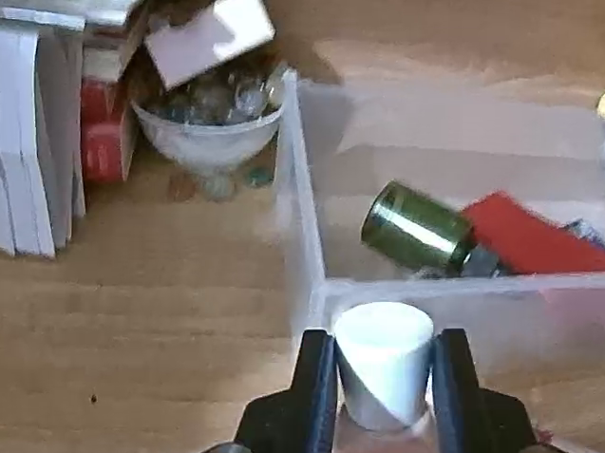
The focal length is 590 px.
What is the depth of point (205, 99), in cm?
32.6
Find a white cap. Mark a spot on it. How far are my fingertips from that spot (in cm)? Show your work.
Where the fingertips would meet: at (387, 357), depth ≈ 13.1 cm
White cap: at (381, 377), depth ≈ 11.6 cm
Forward = object depth - fingertip depth = 11.6 - 13.1 = -1.5 cm
Right of the fingertips ≈ -0.1 cm
Down from the fingertips ≈ 0.0 cm
Straight-line distance = sqrt(forward^2 + right^2 + down^2) = sqrt((-1.5)^2 + (-0.1)^2 + 0.0^2) = 1.5 cm
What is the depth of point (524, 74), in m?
0.471
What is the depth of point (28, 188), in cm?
25.3
